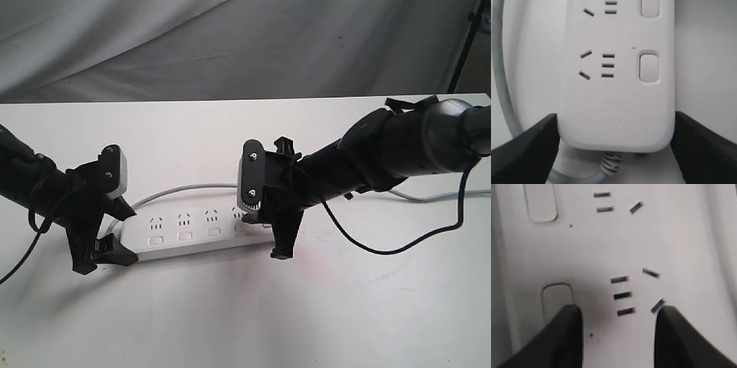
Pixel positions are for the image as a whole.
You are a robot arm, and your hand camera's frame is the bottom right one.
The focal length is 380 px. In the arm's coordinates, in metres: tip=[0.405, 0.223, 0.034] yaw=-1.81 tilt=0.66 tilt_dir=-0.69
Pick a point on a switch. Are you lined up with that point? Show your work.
Switch: at (553, 296)
Going straight down, the gripper lands at: (598, 349)
Offset right in the image ≈ -0.018 m
Offset up in the image ≈ 0.019 m
Image right, in the arm's axes = (cos(yaw), sin(yaw)) = (cos(-1.81), sin(-1.81)) = (-0.237, -0.972)
Image up, in the arm's axes = (-sin(yaw), cos(yaw)) = (0.972, -0.237)
Move = offset right × image right + offset up × image up = -0.018 × (-0.237, -0.972) + 0.019 × (0.972, -0.237) = (0.023, 0.013) m
New position = tip + move = (0.405, 0.223) + (0.023, 0.013) = (0.428, 0.236) m
Distance to move = √(0.023² + 0.013²) = 0.026 m
Lined up (within 0.02 m)? 0.026 ≥ 0.02, so no
